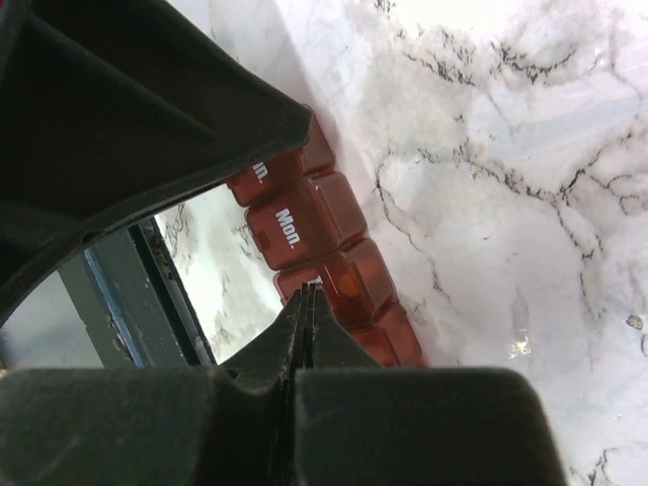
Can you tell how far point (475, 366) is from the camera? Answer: 0.157 m
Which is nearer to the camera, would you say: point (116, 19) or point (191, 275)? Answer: point (116, 19)
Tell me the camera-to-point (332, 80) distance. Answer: 0.146 m
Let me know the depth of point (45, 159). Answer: 0.086 m
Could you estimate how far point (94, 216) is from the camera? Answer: 0.086 m
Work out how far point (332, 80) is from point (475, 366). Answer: 0.123 m
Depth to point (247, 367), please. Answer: 0.078 m
